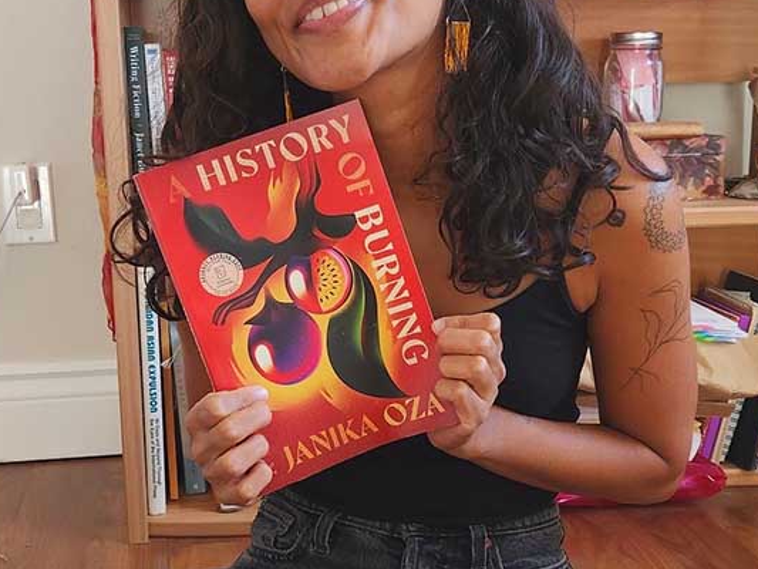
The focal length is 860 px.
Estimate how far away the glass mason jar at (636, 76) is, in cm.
152.0
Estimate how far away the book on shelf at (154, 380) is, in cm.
133.6
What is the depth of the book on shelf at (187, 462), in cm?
141.2
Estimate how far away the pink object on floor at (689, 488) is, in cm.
143.9
